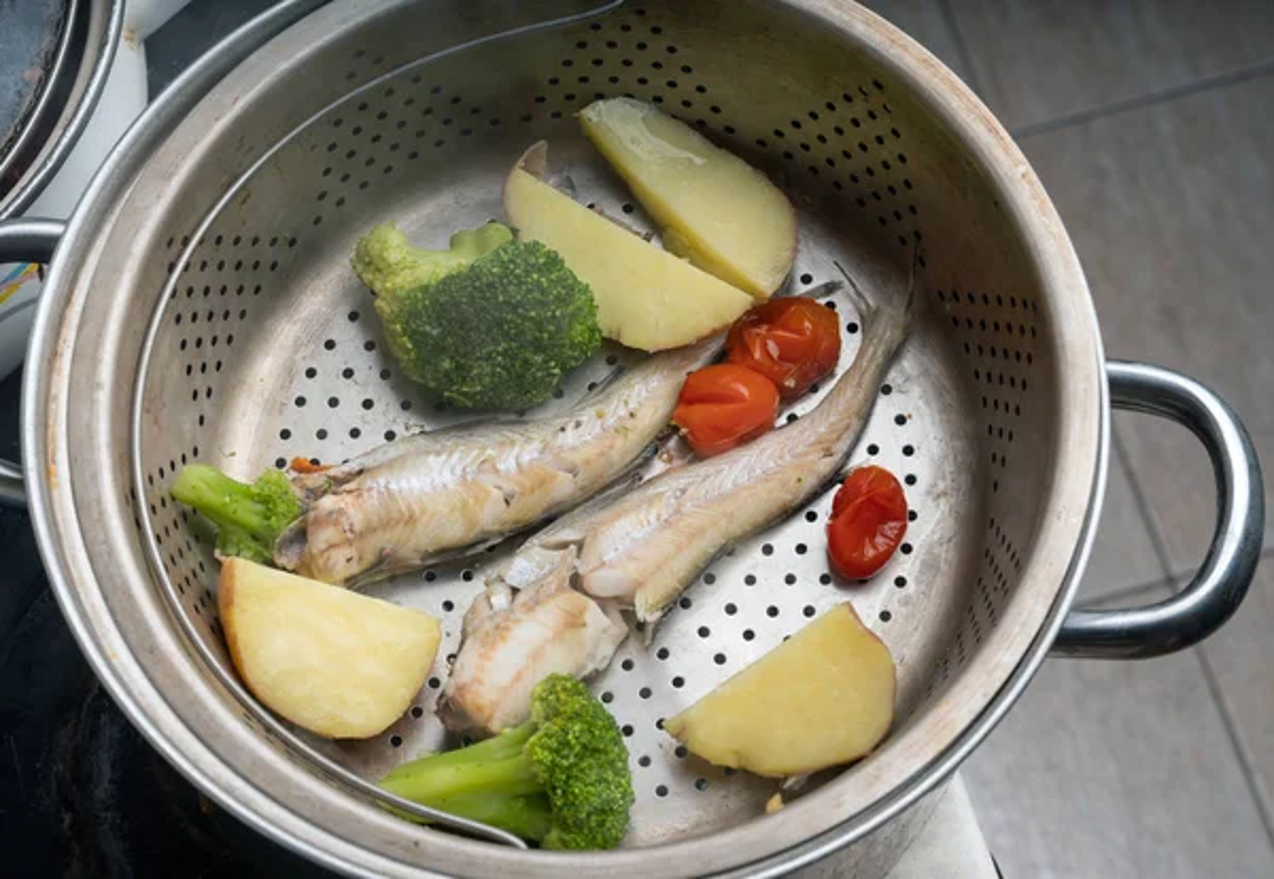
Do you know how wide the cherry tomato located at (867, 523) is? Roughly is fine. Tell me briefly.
Best guess: 0.02 meters.
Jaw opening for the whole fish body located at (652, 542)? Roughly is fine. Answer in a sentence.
I'd put it at 0.03 meters.
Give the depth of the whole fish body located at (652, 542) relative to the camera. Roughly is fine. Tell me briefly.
0.58 meters, roughly.
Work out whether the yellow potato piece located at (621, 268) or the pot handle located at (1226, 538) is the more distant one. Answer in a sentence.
That's the yellow potato piece.
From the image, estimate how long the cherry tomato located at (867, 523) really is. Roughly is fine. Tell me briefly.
0.03 meters end to end.
